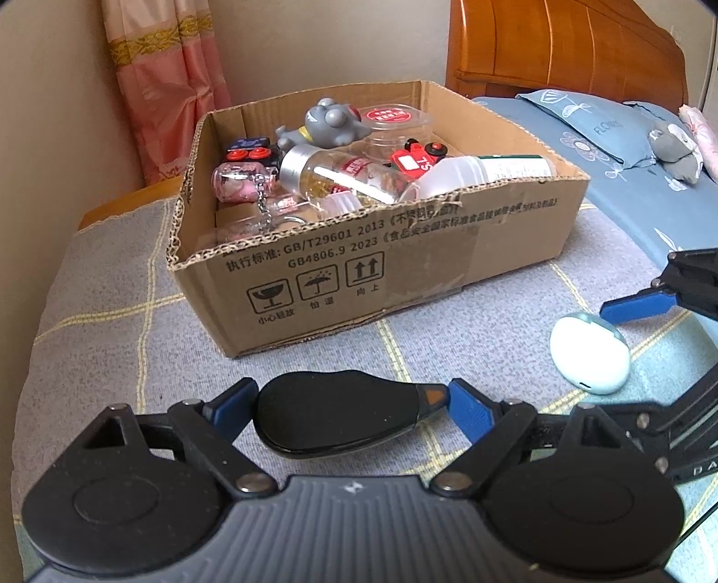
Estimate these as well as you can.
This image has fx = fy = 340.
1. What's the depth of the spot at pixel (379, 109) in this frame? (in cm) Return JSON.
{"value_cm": 30.9}
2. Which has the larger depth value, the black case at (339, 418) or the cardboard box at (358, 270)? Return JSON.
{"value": "cardboard box"}
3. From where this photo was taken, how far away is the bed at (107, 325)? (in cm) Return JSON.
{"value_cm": 19.9}
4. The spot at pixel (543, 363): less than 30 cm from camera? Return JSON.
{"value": true}
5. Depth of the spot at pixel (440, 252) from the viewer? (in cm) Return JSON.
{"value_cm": 18.0}
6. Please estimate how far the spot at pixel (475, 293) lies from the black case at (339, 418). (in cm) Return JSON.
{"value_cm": 13.0}
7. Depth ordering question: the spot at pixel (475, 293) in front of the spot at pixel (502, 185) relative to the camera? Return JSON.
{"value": false}
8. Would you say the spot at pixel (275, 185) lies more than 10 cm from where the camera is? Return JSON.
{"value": true}
